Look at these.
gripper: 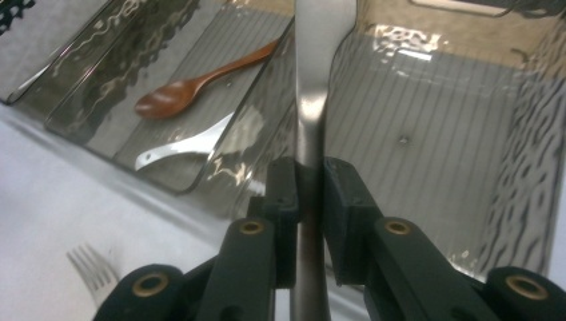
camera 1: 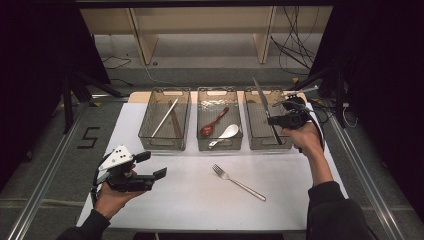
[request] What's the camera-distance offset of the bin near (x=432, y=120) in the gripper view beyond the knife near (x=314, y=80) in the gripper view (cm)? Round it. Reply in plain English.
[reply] Roughly 16 cm.
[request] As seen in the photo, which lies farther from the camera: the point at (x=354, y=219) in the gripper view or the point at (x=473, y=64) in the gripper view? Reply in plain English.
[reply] the point at (x=473, y=64) in the gripper view
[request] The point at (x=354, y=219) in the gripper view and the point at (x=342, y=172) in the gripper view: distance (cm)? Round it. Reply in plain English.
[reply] Best guess: 2 cm.
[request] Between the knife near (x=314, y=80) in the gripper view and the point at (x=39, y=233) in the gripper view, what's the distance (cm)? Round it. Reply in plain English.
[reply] Roughly 32 cm in a straight line.
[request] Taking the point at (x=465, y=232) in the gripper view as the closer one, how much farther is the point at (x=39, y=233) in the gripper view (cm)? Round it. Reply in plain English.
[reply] Looks like 7 cm.
